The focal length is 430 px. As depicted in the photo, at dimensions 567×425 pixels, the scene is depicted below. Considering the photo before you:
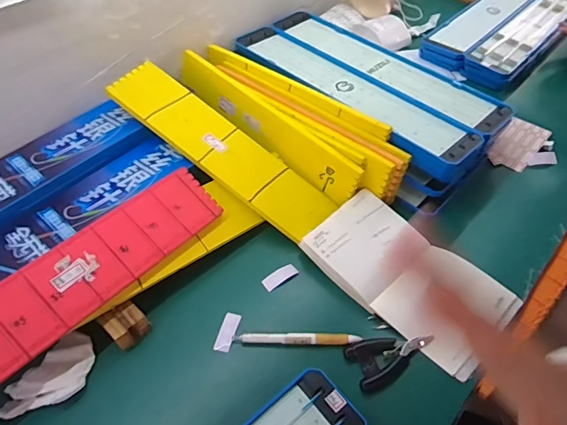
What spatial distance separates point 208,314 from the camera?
0.52 metres

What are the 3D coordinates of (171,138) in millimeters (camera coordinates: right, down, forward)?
(-148, -98, 577)

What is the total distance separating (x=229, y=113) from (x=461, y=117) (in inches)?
13.81

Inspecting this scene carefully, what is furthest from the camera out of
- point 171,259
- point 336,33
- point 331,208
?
point 336,33

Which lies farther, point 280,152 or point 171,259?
point 280,152

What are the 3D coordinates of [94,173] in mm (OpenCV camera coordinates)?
(-245, -51, 571)

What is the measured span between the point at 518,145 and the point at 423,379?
437 millimetres

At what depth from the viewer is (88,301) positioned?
0.47 m

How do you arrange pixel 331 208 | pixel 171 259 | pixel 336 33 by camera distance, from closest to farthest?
pixel 171 259 → pixel 331 208 → pixel 336 33

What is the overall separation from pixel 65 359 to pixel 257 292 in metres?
0.22

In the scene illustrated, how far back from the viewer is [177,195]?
53.9 centimetres

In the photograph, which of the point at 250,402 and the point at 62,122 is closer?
the point at 250,402

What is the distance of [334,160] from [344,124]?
2.79 inches

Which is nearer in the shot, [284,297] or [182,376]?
[182,376]

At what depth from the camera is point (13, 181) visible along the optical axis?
535mm

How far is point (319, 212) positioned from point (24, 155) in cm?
38.6

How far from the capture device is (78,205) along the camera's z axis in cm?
54.0

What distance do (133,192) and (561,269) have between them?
21.56 inches

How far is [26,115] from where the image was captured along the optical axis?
554mm

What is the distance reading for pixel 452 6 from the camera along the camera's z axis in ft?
3.41

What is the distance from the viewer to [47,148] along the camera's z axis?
572 mm

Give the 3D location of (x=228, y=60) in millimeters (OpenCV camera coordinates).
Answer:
(-88, -247, 703)

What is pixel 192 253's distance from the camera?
0.53 metres
